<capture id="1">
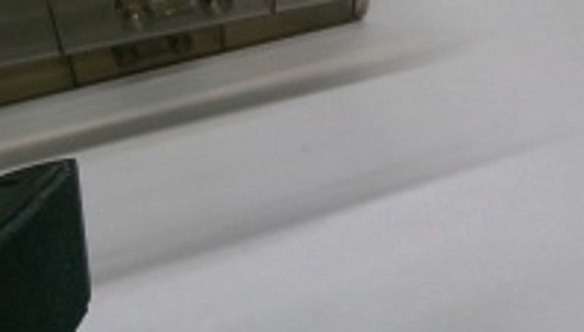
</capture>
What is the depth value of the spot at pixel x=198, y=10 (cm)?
Around 20.5 centimeters

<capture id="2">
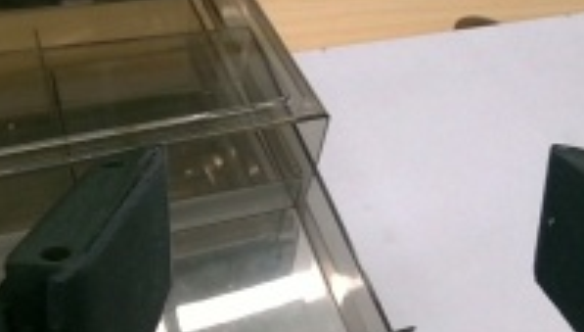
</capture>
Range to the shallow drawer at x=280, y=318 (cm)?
Around 27.3 centimeters

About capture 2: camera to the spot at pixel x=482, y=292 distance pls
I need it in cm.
Around 29.7 centimeters

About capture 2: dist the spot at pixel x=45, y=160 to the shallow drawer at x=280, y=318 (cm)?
Around 12.9 centimeters

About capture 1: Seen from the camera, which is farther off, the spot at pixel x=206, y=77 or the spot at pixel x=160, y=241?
The spot at pixel x=206, y=77

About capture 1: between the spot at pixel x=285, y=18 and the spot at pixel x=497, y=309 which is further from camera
The spot at pixel x=285, y=18

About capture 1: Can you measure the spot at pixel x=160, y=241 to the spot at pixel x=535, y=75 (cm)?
Around 19.9 centimeters

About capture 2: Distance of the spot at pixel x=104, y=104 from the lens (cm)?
Around 28.5 centimeters

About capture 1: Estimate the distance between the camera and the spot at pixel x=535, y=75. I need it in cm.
Around 31.3 centimeters

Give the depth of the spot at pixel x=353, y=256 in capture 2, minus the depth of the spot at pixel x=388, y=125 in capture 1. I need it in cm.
-10.0 centimeters

